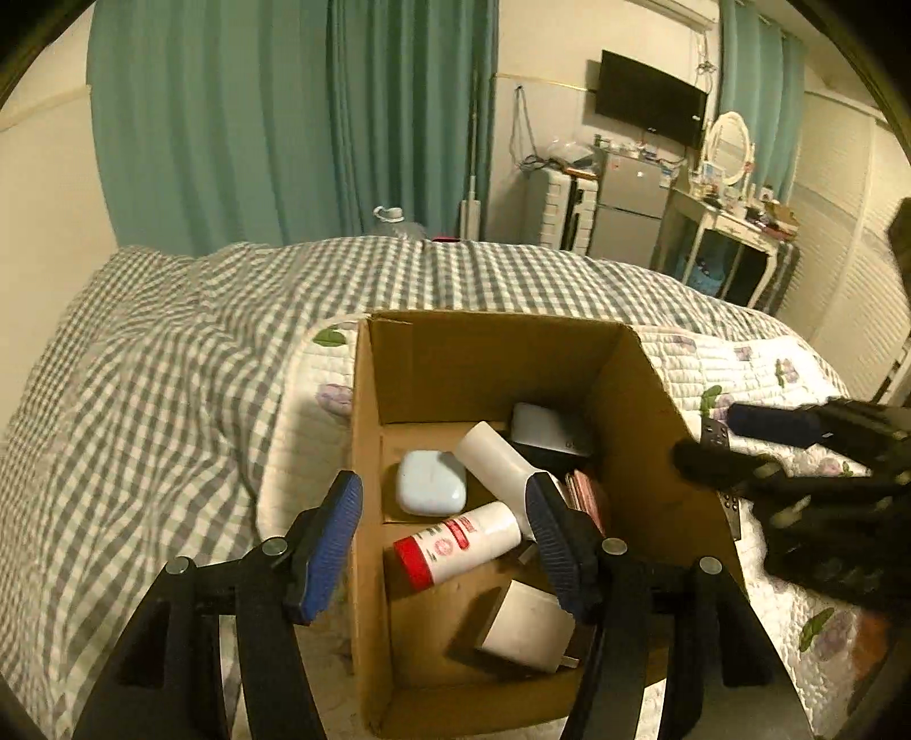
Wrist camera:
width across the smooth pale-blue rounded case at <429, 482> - 4.8cm.
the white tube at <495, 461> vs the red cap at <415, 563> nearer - The red cap.
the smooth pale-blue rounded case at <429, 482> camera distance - 23.3cm.
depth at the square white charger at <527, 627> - 16.6cm.
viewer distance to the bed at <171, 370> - 23.8cm.
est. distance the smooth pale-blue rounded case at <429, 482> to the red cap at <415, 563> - 6.3cm.
